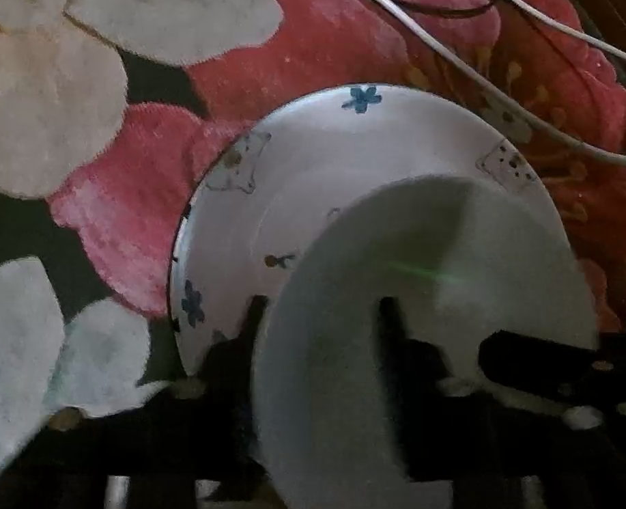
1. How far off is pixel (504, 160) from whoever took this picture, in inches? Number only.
7.7
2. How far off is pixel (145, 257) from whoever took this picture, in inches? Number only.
7.8
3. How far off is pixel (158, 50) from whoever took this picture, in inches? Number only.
8.5
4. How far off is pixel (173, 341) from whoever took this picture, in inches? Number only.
7.6
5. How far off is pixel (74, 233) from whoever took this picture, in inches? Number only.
7.4
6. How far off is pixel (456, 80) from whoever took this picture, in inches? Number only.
10.5
